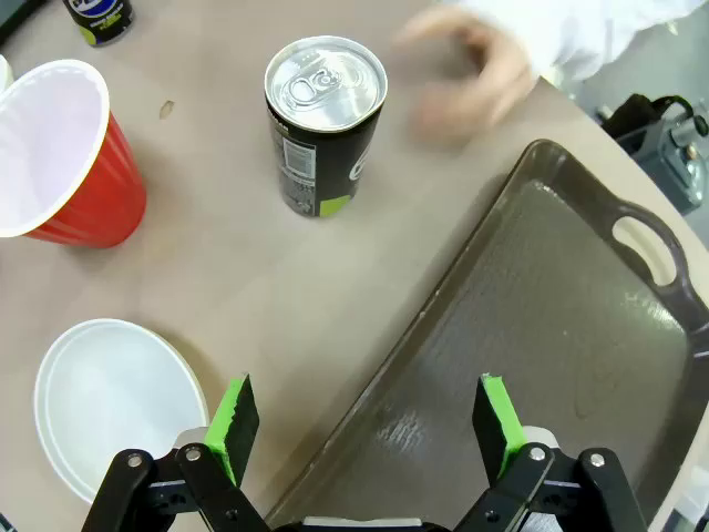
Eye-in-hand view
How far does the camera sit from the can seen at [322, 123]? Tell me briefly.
The estimated depth of the can seen at [322, 123] from the camera is 0.147m.
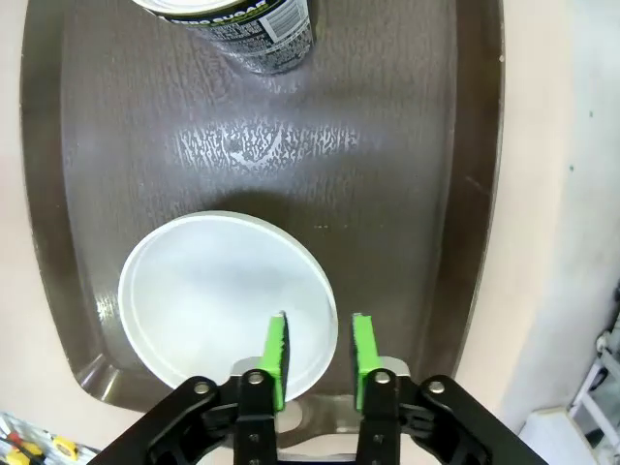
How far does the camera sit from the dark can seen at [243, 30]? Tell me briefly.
The estimated depth of the dark can seen at [243, 30] from the camera is 0.085m.
